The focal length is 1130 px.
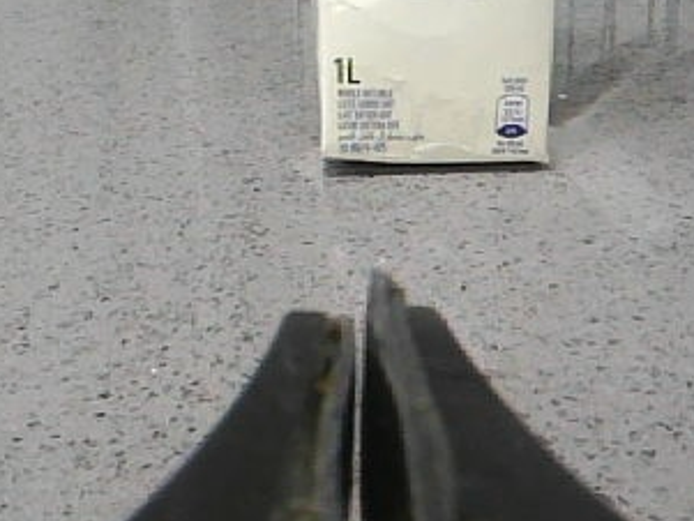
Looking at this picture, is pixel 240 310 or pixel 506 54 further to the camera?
pixel 506 54

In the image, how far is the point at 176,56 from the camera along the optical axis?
1.562ft

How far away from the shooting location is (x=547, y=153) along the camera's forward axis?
0.357 m

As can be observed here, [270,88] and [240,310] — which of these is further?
[270,88]

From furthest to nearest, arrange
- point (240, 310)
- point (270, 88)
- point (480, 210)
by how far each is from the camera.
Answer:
point (270, 88) → point (480, 210) → point (240, 310)

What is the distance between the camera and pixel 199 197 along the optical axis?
35.4 centimetres

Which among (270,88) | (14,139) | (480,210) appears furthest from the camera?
(270,88)

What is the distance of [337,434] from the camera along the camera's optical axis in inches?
3.79

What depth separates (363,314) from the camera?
290 millimetres

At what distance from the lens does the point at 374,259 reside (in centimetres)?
31.5

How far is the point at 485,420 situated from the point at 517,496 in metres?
0.013

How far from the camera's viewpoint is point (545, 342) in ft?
0.905

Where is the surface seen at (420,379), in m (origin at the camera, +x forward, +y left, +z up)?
(0.102, -0.007, -0.010)

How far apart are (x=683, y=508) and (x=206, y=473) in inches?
6.42

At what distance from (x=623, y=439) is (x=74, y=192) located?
0.196 m

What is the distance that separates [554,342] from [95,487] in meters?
0.111

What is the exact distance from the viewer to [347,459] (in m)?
0.104

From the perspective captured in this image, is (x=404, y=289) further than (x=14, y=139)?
No

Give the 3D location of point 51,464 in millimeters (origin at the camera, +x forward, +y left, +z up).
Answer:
(246, 62, -42)

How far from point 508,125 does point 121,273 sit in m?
0.127

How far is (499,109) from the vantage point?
0.348 metres

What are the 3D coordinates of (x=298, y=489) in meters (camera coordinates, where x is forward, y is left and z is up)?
(0.082, 0.003, -0.016)

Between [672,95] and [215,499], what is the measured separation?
36.2 centimetres
